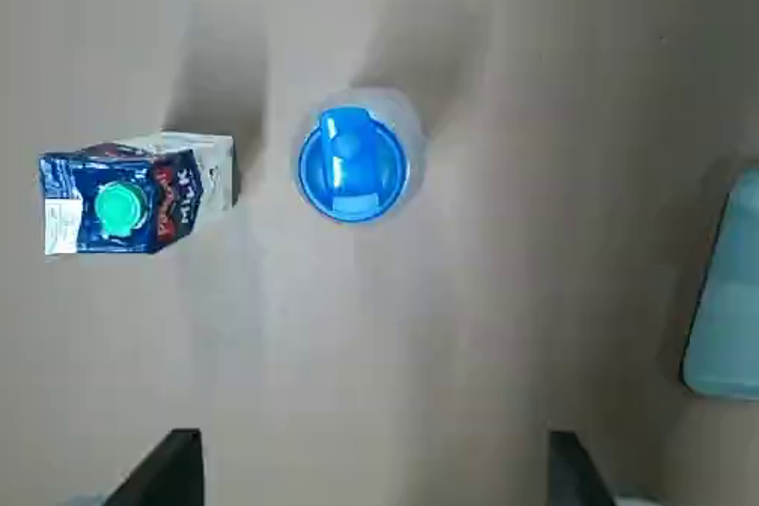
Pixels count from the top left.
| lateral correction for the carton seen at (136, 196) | Left |
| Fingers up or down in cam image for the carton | Up |
